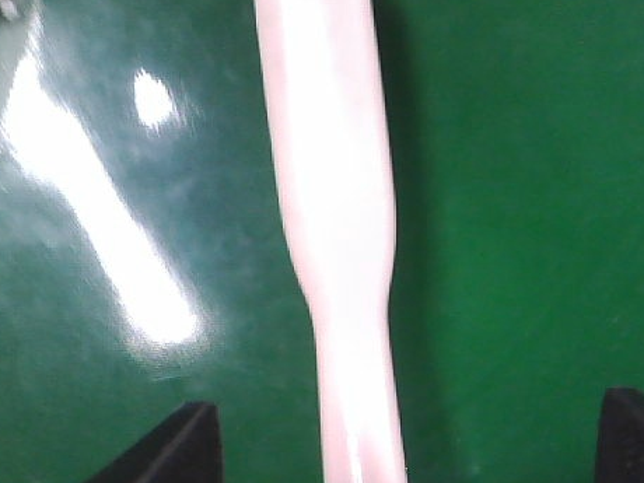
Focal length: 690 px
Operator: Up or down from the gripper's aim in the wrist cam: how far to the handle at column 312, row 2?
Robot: 0.07 meters up
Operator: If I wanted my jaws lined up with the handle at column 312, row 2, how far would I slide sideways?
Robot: 0.03 meters left
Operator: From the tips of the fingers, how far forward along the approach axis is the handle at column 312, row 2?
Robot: roughly 0.14 meters
